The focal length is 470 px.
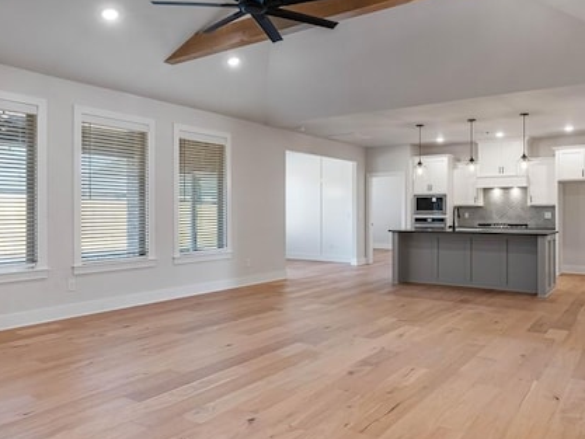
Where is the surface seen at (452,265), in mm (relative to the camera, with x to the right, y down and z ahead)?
(2507, 724, 7025)

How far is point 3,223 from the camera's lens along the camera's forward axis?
5163 millimetres

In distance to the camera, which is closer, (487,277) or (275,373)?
(275,373)

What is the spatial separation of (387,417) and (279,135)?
6.28m

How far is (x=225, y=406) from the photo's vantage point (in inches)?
115

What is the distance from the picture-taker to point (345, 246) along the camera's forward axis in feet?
35.6

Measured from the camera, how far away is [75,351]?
424cm

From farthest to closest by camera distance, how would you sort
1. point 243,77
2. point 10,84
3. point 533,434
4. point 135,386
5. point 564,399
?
point 243,77
point 10,84
point 135,386
point 564,399
point 533,434

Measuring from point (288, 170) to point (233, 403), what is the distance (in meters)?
9.39

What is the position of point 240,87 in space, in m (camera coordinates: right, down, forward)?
(-0.68, -1.81, 6.54)

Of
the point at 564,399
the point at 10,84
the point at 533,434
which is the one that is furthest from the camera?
the point at 10,84

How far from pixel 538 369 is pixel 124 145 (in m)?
5.30

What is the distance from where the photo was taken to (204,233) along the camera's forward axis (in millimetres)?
7188

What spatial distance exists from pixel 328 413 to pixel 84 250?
4099 millimetres

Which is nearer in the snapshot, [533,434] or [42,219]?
[533,434]

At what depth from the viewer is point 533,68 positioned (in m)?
4.80

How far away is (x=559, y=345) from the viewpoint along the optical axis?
3837 mm

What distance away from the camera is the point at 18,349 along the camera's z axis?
4.34 metres

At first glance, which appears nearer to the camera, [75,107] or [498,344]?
[498,344]

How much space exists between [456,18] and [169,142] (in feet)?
13.3

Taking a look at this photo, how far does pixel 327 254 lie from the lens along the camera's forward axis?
11.2 meters

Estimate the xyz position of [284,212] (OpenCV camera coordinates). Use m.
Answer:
(-0.12, -0.13, 8.39)

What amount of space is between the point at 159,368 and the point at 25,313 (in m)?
2.39
